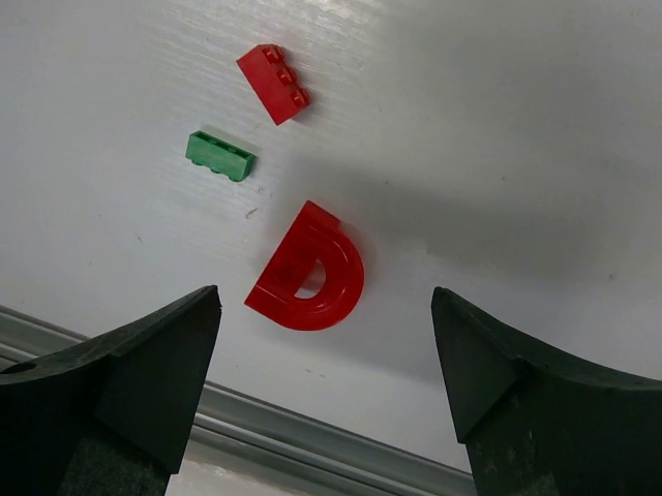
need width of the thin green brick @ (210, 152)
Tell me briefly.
1.2 cm or so.
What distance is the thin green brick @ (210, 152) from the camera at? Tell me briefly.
Approximately 15.3 cm.
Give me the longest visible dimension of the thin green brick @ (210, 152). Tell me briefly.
Maybe 2.5 cm.
